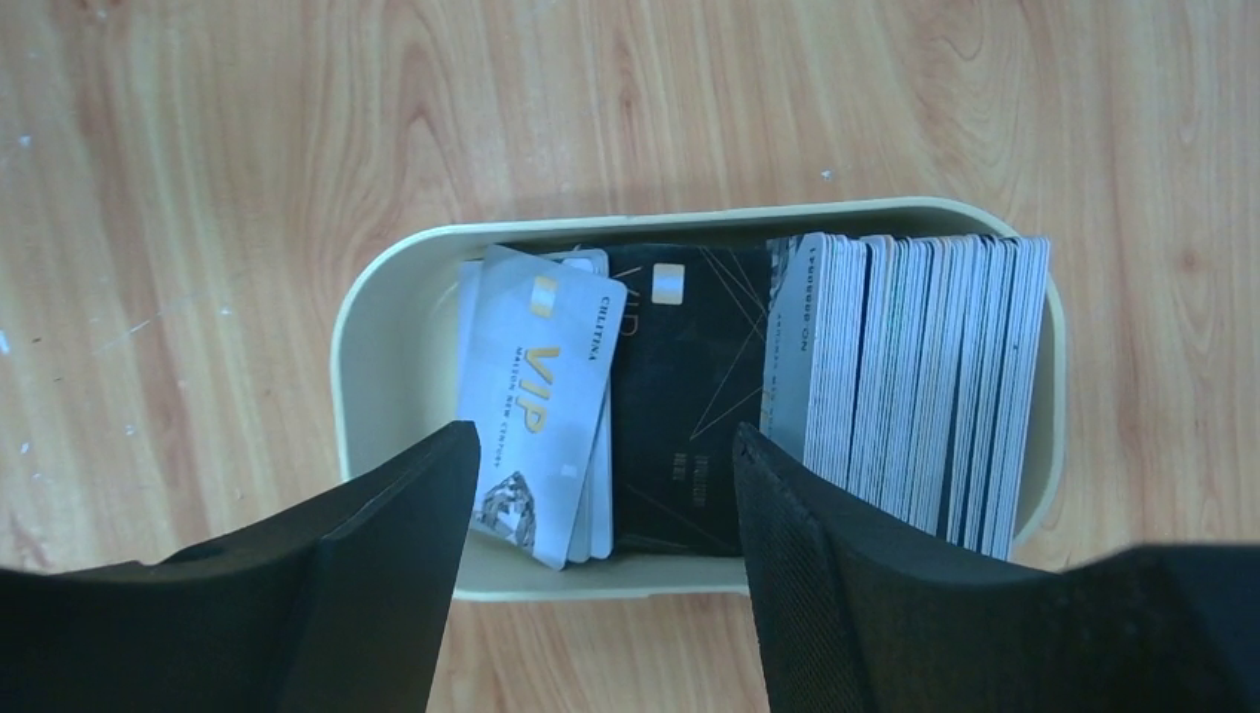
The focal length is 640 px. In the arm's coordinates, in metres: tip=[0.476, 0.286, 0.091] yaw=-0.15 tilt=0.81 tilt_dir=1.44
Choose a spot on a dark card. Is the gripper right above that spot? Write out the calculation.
Dark card: at (688, 360)
Where the gripper would land: (605, 419)
Offset right in the picture: about 0.023 m
Offset up in the picture: about 0.016 m
Picture right, in the arm's axes = (cos(yaw), sin(yaw)) = (cos(-0.15), sin(-0.15)) = (0.989, -0.149)
Picture up, in the arm's axes = (-sin(yaw), cos(yaw)) = (0.149, 0.989)
Move = offset right * picture right + offset up * picture up = 0.023 * (0.989, -0.149) + 0.016 * (0.149, 0.989) = (0.025, 0.012) m
New position = tip + move = (0.476, 0.286) + (0.025, 0.012) = (0.501, 0.298) m
Distance to move = sqrt(0.025^2 + 0.012^2) = 0.028 m
Lined up (within 0.02 m)? 0.028 >= 0.02, so no
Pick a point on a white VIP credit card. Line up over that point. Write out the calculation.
White VIP credit card: at (549, 311)
Where the gripper would land: (605, 419)
Offset right in the picture: about -0.017 m
Offset up in the picture: about 0.030 m
Picture right, in the arm's axes = (cos(yaw), sin(yaw)) = (cos(-0.15), sin(-0.15)) = (0.989, -0.149)
Picture up, in the arm's axes = (-sin(yaw), cos(yaw)) = (0.149, 0.989)
Move = offset right * picture right + offset up * picture up = -0.017 * (0.989, -0.149) + 0.030 * (0.149, 0.989) = (-0.012, 0.032) m
New position = tip + move = (0.476, 0.286) + (-0.012, 0.032) = (0.464, 0.318) m
Distance to move = sqrt((-0.012)^2 + 0.032^2) = 0.034 m
Lined up to begin with (within 0.02 m)? 0.034 >= 0.02, so no
